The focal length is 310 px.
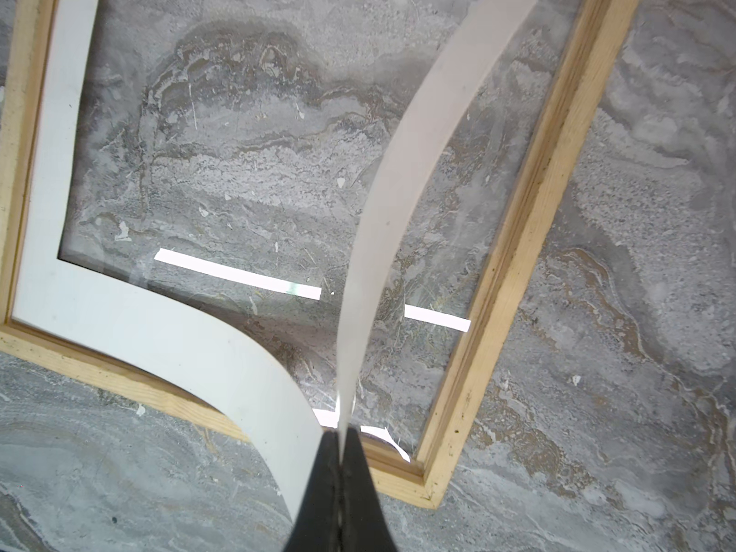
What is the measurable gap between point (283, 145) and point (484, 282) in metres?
0.155

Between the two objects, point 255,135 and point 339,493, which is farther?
point 255,135

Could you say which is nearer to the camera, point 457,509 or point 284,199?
point 284,199

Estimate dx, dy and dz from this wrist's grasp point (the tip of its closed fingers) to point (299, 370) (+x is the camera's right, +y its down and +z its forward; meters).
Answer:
(-0.039, 0.013, 0.119)

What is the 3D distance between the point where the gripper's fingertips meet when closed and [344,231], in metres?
0.132

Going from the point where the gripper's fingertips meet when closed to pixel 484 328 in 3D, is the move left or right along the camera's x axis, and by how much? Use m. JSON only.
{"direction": "right", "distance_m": 0.080}

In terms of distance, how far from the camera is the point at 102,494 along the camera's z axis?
223mm

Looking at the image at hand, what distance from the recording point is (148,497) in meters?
0.224

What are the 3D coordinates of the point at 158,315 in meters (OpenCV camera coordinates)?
(-0.149, 0.026, 0.205)

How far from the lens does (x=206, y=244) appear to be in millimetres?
200

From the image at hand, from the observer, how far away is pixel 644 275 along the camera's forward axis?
0.213 meters

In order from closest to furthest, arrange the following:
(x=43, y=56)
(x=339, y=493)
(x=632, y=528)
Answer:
1. (x=339, y=493)
2. (x=43, y=56)
3. (x=632, y=528)

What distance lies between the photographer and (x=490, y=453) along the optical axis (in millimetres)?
227

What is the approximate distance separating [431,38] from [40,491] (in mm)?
421

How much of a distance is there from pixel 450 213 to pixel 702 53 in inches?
6.35

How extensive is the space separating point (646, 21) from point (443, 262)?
17.1cm

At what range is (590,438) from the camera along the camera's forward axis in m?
0.227

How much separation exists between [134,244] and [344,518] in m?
0.219

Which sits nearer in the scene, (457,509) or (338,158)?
(338,158)

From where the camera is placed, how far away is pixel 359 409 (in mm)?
219

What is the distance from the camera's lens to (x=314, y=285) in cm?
20.6

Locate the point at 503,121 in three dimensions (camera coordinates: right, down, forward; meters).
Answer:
(0.082, -0.089, 0.197)

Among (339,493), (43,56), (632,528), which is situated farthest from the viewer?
(632,528)

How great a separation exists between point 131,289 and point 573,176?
0.301m

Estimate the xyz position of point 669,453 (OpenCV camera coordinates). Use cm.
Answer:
(20.0, 11.1, 23.0)

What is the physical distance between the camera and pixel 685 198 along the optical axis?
207 millimetres

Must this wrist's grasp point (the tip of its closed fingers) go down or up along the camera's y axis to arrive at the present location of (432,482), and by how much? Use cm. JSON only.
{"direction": "down", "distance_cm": 7.7}
